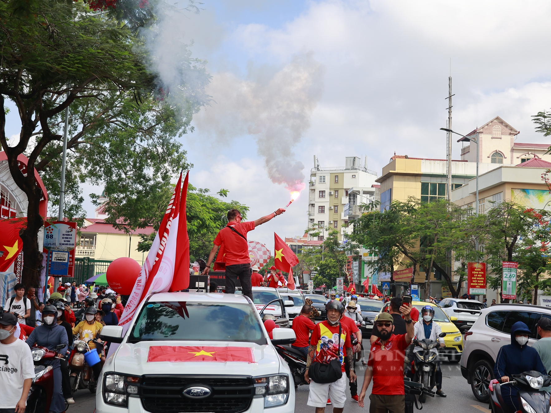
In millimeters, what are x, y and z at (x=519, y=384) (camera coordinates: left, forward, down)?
(-2572, 6577, 1883)

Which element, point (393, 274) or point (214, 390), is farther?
point (393, 274)

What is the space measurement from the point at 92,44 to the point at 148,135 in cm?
833

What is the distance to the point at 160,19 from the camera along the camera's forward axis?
1099cm

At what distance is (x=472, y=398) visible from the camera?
11.2 meters

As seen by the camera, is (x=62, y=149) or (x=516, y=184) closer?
(x=62, y=149)

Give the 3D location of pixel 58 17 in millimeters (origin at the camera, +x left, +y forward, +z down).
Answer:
(4162, 11929, -3626)

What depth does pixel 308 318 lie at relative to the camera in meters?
11.8

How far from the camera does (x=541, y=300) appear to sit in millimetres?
24482

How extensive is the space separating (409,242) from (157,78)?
36453mm

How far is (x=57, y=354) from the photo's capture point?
8.30 m

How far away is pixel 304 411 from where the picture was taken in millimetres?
9596

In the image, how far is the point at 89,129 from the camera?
2034cm

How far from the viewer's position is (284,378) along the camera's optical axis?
5653 mm

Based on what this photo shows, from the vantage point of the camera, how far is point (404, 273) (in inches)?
1858

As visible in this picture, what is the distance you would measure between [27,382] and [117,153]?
15.6 meters

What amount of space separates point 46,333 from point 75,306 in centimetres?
1822

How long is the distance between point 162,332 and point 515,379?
373 centimetres

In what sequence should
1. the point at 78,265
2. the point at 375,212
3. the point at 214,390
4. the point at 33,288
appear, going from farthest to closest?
1. the point at 375,212
2. the point at 78,265
3. the point at 33,288
4. the point at 214,390

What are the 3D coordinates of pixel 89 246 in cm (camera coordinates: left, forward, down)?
(2212, 7375, 471)

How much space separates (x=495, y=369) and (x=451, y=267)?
46206mm

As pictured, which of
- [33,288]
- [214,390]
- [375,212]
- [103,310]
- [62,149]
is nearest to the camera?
[214,390]

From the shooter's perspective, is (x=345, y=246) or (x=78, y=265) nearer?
(x=78, y=265)
